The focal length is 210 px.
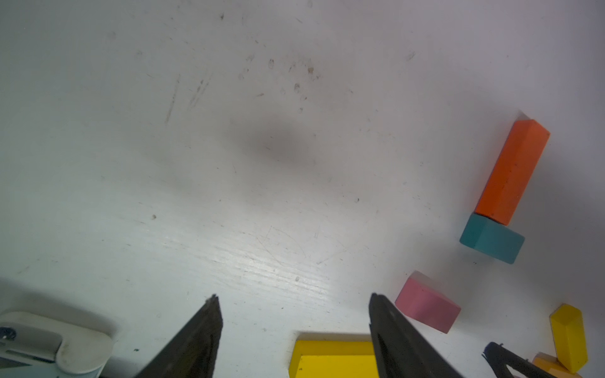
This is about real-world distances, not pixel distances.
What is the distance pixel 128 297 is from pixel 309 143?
6.17 inches

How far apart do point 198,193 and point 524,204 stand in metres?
0.314

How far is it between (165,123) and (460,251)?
272 mm

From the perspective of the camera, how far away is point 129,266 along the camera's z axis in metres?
0.138

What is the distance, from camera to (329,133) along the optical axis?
0.157 meters

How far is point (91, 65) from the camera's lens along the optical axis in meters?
0.117

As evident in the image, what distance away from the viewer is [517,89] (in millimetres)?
193

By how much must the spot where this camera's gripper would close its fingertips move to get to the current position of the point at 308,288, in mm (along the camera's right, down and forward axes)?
(6, 28, 78)

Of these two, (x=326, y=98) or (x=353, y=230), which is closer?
(x=326, y=98)

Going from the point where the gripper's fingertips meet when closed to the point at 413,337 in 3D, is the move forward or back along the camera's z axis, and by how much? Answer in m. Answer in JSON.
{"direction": "back", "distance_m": 0.026}

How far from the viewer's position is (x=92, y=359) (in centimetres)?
12.4

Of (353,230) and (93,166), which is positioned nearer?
(93,166)

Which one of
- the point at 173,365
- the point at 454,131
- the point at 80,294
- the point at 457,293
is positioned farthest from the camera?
the point at 457,293

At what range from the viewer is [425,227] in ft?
0.633

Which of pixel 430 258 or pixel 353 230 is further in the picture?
pixel 430 258

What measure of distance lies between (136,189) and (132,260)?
1.74 inches

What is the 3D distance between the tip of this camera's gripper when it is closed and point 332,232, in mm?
81

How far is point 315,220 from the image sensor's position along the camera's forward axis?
0.165 m

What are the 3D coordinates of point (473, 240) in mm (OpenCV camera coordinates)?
(161, 47, 196)

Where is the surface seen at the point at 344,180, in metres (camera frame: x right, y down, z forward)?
(0.035, -0.004, 0.166)

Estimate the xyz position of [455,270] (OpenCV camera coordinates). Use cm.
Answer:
(15.5, 7.9, 21.2)

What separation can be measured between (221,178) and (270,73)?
73 millimetres

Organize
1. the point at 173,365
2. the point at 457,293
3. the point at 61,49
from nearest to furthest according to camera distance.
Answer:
the point at 173,365 → the point at 61,49 → the point at 457,293

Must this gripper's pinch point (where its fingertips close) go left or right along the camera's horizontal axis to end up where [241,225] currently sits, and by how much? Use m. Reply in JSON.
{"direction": "left", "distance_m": 0.042}

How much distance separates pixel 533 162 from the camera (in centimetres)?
19.3

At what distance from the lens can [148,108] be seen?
12.7 centimetres

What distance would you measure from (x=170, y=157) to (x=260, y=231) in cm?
7.4
